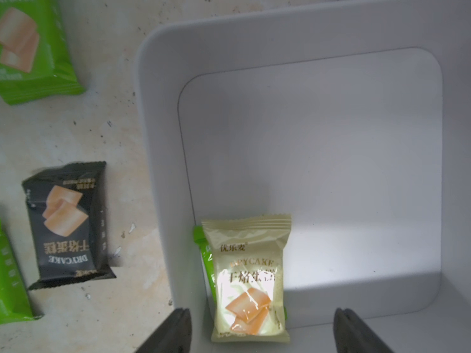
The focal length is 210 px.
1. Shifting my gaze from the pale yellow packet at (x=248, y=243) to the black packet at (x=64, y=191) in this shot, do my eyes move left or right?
left
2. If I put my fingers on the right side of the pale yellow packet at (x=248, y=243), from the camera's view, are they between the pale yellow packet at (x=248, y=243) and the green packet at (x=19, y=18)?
no
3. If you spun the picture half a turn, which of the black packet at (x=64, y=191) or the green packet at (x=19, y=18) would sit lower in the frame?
the green packet
